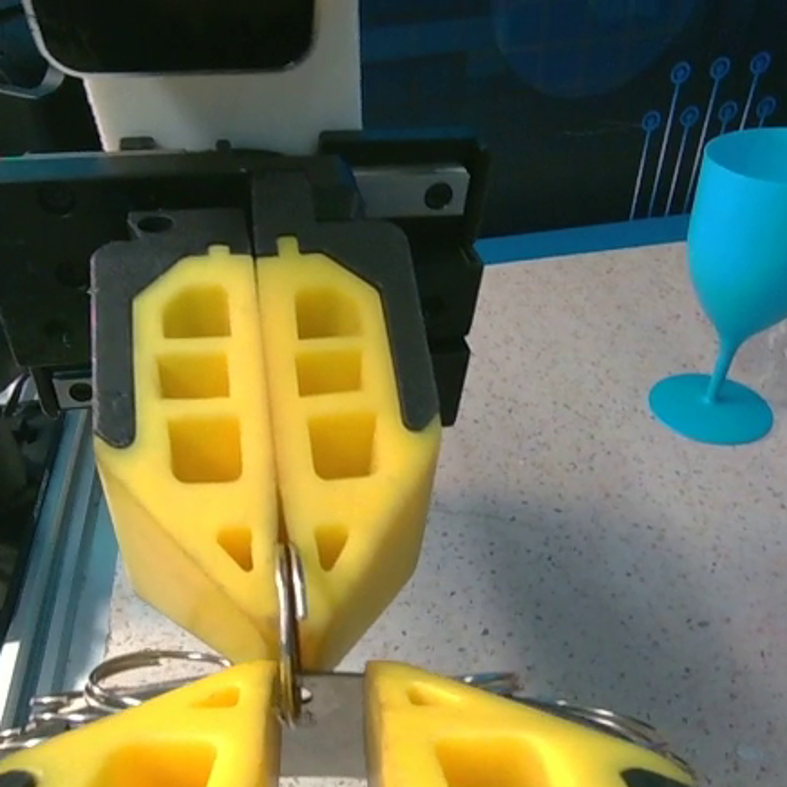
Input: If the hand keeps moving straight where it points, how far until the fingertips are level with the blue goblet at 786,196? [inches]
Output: Roughly 11.1in
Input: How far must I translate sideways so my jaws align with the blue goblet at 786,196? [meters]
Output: Right: 0.223m
